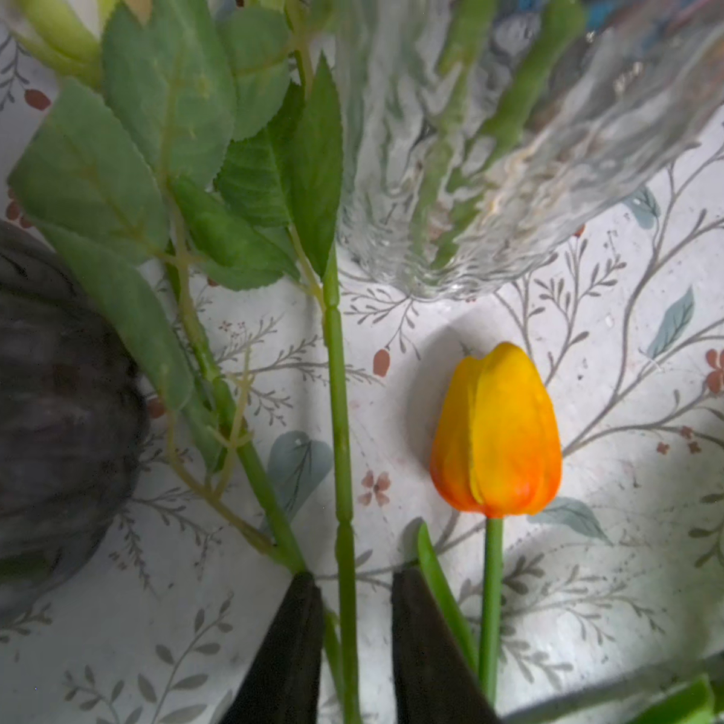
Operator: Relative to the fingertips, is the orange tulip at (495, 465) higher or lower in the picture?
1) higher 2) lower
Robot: 1
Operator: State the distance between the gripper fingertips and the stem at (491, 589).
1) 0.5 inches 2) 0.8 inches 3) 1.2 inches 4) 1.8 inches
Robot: 4
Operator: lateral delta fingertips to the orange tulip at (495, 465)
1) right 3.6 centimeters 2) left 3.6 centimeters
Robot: 1
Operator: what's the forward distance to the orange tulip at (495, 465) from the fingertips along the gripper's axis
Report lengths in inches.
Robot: 0.7 inches
